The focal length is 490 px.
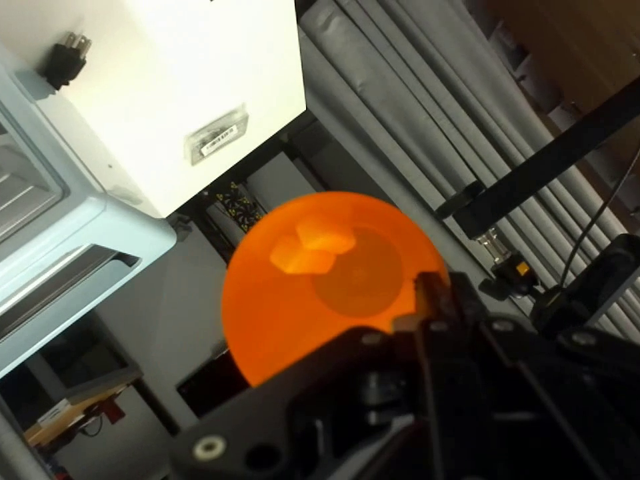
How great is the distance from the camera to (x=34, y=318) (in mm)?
444

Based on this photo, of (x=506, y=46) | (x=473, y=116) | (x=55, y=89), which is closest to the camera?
(x=55, y=89)

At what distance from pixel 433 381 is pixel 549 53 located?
253.6 cm

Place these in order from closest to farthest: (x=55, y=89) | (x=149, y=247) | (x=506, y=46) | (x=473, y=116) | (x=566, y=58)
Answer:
(x=149, y=247)
(x=55, y=89)
(x=473, y=116)
(x=566, y=58)
(x=506, y=46)

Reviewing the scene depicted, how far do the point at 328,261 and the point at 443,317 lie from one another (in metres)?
0.067

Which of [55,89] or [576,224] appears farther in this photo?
[576,224]

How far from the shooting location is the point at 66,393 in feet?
6.520

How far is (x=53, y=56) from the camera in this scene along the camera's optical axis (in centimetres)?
45.5

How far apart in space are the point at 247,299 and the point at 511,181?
28.0 centimetres

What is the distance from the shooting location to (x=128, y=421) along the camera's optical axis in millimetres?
2885

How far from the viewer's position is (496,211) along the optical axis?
0.375 meters

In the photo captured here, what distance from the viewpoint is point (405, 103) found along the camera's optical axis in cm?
174.0

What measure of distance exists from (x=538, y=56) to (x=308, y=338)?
2.556 meters

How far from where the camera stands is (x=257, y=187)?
290.1 centimetres

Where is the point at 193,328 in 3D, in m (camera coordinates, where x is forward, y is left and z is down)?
(2.897, 0.734, 0.515)

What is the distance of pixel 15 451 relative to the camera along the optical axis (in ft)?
4.950

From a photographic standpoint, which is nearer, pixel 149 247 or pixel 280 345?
pixel 280 345

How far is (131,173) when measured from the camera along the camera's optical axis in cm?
75.0

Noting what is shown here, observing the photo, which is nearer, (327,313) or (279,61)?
(327,313)

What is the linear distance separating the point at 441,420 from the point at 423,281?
7.7 centimetres

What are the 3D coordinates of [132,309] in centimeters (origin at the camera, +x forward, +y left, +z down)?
(287.0, 106.8, 39.9)

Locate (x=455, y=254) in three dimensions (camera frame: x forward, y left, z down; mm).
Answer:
(1868, -525, 56)

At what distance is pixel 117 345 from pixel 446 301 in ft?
9.846
